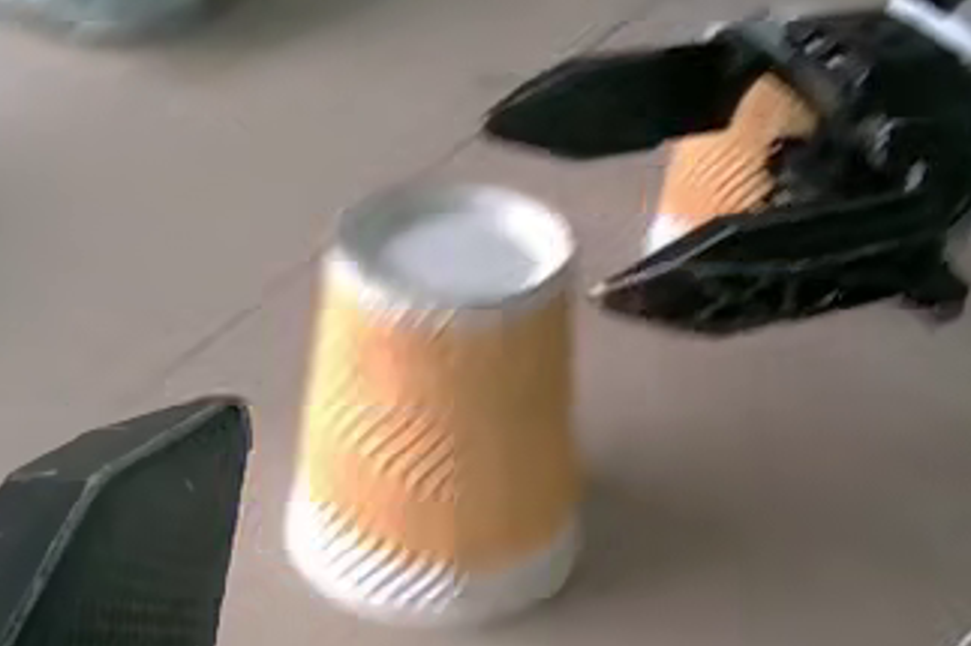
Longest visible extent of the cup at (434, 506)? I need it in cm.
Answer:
That's around 9.8 cm.
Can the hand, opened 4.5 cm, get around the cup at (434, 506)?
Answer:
nope
